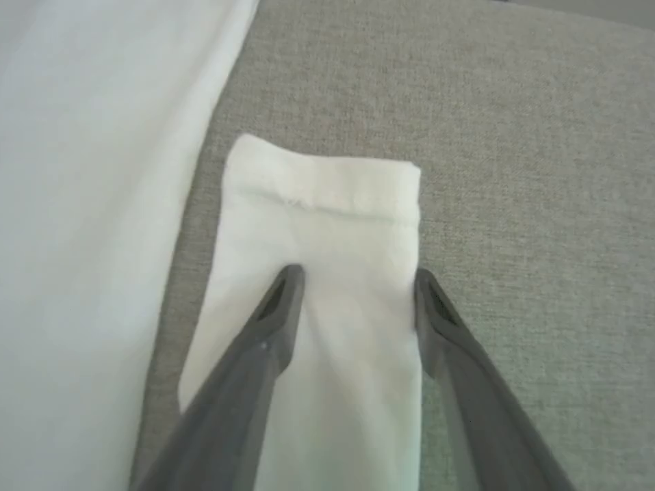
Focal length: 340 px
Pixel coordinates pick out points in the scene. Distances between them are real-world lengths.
est. distance the spot at (584,50) to the spot at (247,338): 17.5 centimetres.
nearest pick (the spot at (584,50), the spot at (284,225)): The spot at (284,225).
farther from camera (the spot at (247,338) vs the spot at (583,30)): The spot at (583,30).
the spot at (576,146) camera range: 12.4 centimetres.
the spot at (633,40) distance to camera: 13.6 centimetres.
the spot at (583,30) to the spot at (284,225) straight line: 15.5 centimetres.
camera-to-spot at (625,44) distance: 13.5 centimetres.
